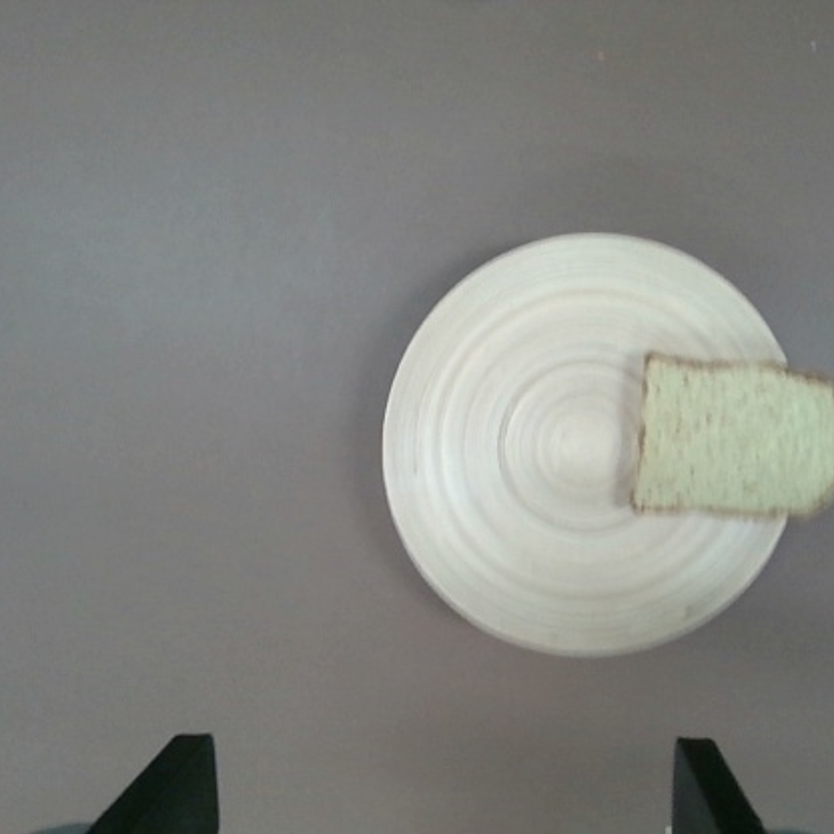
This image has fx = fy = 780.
Question: Could you work out the full three-part move from my fingertips to the plate at (576, 474) in millimeters? A rough figure will do. Write numbers in words.
Answer: seventy-two millimetres right; thirty-seven millimetres up; four hundred thirty-one millimetres forward

